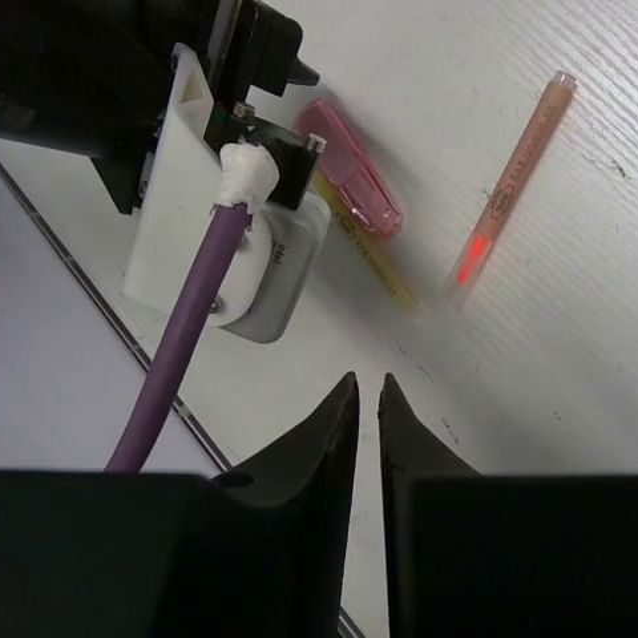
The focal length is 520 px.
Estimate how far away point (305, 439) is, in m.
0.097
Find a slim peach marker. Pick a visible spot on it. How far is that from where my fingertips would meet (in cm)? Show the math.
Where the fingertips would meet: pixel (368, 385), depth: about 14.9 cm
Slim peach marker: pixel (513, 180), depth: about 24.4 cm
Forward = object depth - fingertip depth = 24.4 - 14.9 = 9.5 cm
Right of the fingertips: about 6.4 cm
Down from the fingertips: about -8.6 cm
Total distance = sqrt(forward^2 + right^2 + down^2) = sqrt(9.5^2 + 6.4^2 + (-8.6)^2) = 14.3 cm
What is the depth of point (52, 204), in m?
0.408
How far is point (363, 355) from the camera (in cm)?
30.1
